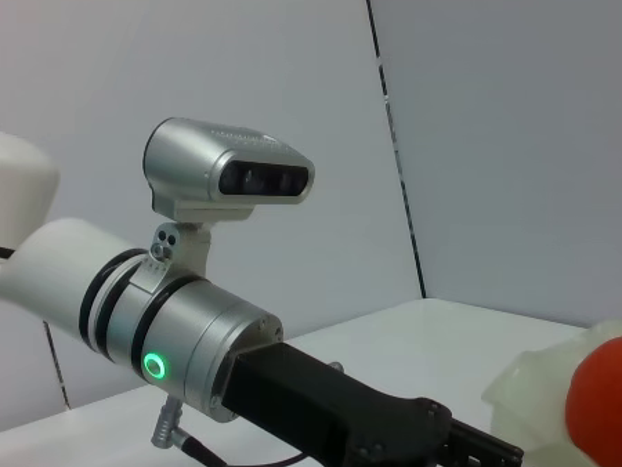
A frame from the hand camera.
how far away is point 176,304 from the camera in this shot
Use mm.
About 411 mm.
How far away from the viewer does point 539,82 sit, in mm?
About 697 mm.
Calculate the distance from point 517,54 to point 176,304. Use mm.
About 430 mm.
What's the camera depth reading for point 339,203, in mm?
About 907 mm.
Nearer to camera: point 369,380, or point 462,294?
Point 369,380.
